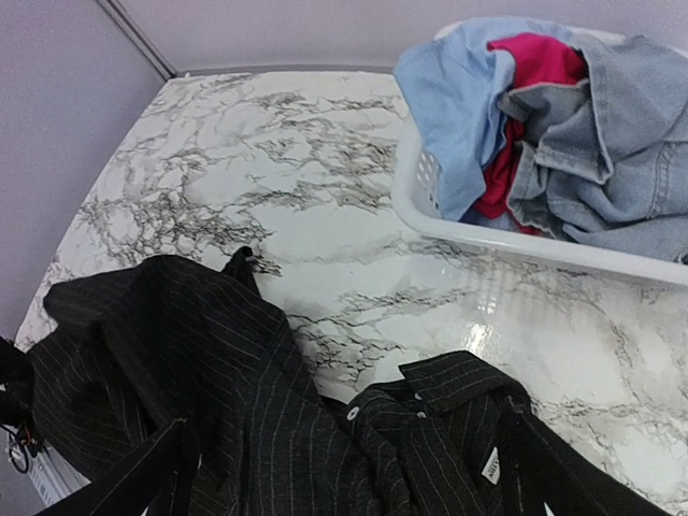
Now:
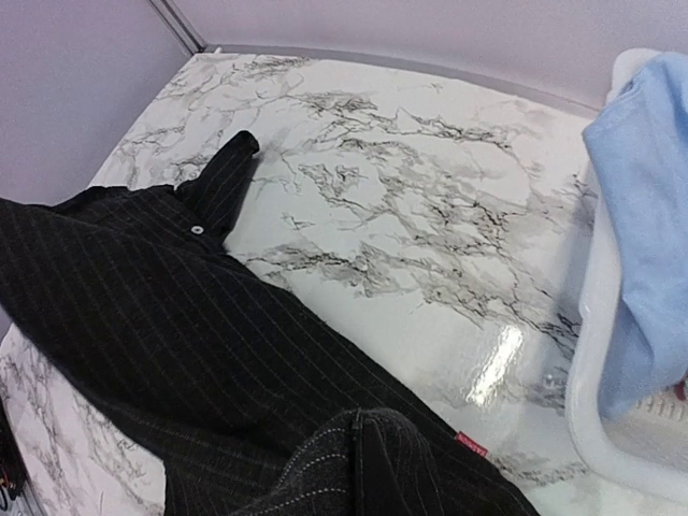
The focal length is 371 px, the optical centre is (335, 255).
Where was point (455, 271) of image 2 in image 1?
[356, 185]
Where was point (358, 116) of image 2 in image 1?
[292, 106]
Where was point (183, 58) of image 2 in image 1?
[159, 84]
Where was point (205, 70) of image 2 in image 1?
[179, 91]
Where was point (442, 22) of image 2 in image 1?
[344, 33]
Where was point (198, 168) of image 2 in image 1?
[182, 158]
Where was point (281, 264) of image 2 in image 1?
[245, 204]
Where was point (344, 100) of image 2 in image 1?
[283, 97]
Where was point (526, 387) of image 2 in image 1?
[410, 244]
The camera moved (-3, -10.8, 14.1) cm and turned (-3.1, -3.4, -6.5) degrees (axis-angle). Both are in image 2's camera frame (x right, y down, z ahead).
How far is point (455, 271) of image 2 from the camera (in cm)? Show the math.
In image 1: (356, 185)
Lens distortion: small
With the camera's turn undone = (356, 185) rotated by (3.1, 3.4, 6.5) degrees = (388, 168)
Parallax in y = 168 − 271 = -103 px
Pixels from centre = 168 − 255 = -87 px
Depth = (focal length × move down − pixels from centre × move ahead) / parallax = (371 × (-10.8) − (-87) × 14.1) / (-103) = (-4006.8 − (-1226.7)) / (-103) = -2780.1 / (-103) = 27.0 cm
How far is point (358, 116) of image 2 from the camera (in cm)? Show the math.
In image 1: (292, 106)
Lens distortion: too large to triangulate
Estimated depth ≈ 36.5 cm
